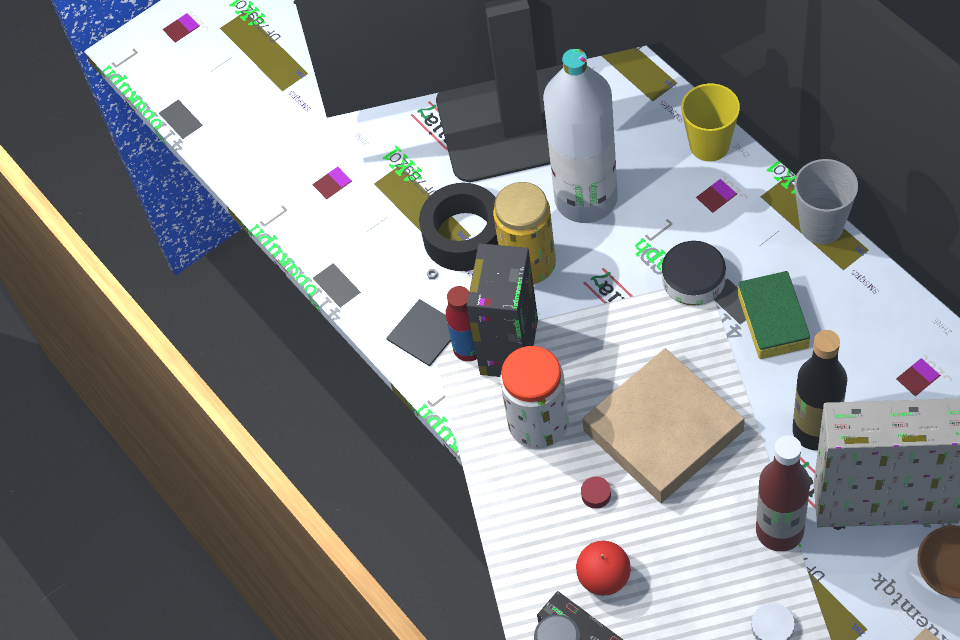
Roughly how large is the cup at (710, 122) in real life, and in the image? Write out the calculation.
True size ≈ 10.6 cm
Edge pixels: (710, 84), (710, 161)
Apparent size = 161 − 84 = 77 px
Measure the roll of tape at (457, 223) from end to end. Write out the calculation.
True size ≈ 12.3 cm
Edge pixels: (456, 183), (460, 270)
Apparent size = √((460 − 456)² + (270 − 183)²) = 87 px
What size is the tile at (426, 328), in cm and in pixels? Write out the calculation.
True size ≈ 7.2 cm
Edge pixels: (407, 352), (440, 312)
Apparent size = √((440 − 407)² + (352 − 312)²) = 52 px
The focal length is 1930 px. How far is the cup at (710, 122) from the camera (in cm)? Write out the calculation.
Depth = focal length × true size ÷ apparent size = 1930 × 10.6 ÷ 77 = 265.7 cm
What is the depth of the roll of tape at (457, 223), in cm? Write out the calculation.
Depth = focal length × true size ÷ apparent size = 1930 × 12.3 ÷ 87 = 272.9 cm
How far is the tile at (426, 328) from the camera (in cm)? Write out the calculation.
Depth = focal length × true size ÷ apparent size = 1930 × 7.2 ÷ 52 = 267.2 cm
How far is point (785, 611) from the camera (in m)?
2.338
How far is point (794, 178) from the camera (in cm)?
266.6
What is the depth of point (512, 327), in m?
2.429
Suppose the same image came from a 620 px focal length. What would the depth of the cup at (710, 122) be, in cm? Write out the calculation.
Depth = focal length × true size ÷ apparent size = 620 × 10.6 ÷ 77 = 85.4 cm
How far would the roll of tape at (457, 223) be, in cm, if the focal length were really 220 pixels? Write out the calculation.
Depth = focal length × true size ÷ apparent size = 220 × 12.3 ÷ 87 = 31.1 cm
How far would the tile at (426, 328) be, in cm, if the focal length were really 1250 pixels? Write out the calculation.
Depth = focal length × true size ÷ apparent size = 1250 × 7.2 ÷ 52 = 173.1 cm
